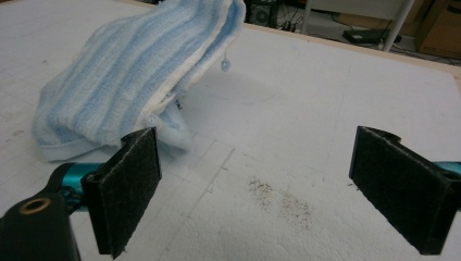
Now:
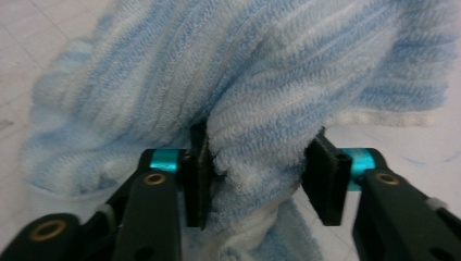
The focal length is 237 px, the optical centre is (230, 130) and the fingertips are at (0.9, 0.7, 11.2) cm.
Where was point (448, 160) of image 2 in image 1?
[265, 100]
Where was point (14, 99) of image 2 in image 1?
[22, 122]
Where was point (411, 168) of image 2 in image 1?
[246, 107]
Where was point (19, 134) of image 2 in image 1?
[28, 134]
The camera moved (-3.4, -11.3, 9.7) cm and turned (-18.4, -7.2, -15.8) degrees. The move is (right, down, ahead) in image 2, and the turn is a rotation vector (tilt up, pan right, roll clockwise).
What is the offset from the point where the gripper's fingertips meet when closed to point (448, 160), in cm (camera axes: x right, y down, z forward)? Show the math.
Match in image 1: (265, 100)
Lens distortion: small
With the camera's turn undone = (265, 100) rotated by (18.4, 7.2, 15.8) degrees = (320, 32)
Shift in x = 320 - 448 = -128 px
Pixels from centre = 320 - 230 = 90 px
Depth = (focal length × move right - pixels from centre × move ahead) / shift = (237 × (-3.4) - 90 × 9.7) / (-128) = (-805.8 - 873) / (-128) = -1678.8 / (-128) = 13.1 cm
Right of the camera ≈ 12.2 cm
Down from the camera ≈ 1.7 cm
From the fingertips = (right, down, depth) - fingertips = (12.2, 1.7, 13.1) - (0.9, 0.7, 11.2) = (11.3, 1.0, 1.9) cm
Between the fingers? no
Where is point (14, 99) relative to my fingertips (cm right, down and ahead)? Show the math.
Match in image 1: (22, 122)
Lens distortion: small
With the camera's turn undone = (22, 122) rotated by (18.4, 7.2, 15.8) degrees = (72, -7)
Shift in y = -7 - 99 = -106 px
Pixels from centre = -7 - 130 = -137 px
Depth = (focal length × move down - pixels from centre × move ahead) / shift = (237 × (-11.3) - (-137) × 9.7) / (-106) = (-2678.1 - (-1328.9)) / (-106) = -1349.2 / (-106) = 12.7 cm
Right of the camera = (x - centre x) × depth / focal length = (14 - 230) × 12.7 / 237 = -11.6 cm
Down from the camera = (y - centre y) × depth / focal length = (99 - 130) × 12.7 / 237 = -1.7 cm
From the fingertips = (right, down, depth) - fingertips = (-11.6, -1.7, 12.7) - (0.9, 0.7, 11.2) = (-12.5, -2.4, 1.5) cm
Between the fingers? no
